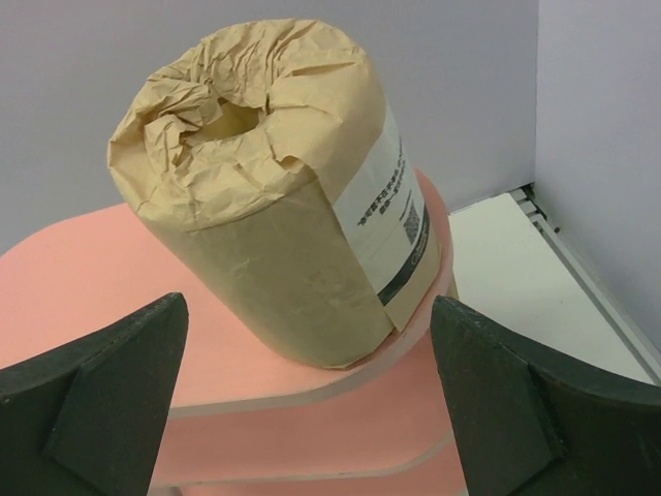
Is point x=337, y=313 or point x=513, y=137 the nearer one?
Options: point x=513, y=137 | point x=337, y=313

point x=337, y=313

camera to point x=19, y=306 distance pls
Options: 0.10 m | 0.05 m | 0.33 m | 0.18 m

0.33 m

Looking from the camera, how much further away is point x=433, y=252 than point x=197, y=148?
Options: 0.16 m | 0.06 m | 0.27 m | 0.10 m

0.06 m

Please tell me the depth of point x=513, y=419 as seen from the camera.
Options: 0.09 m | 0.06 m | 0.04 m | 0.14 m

0.09 m

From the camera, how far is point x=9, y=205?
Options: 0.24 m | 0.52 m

0.52 m

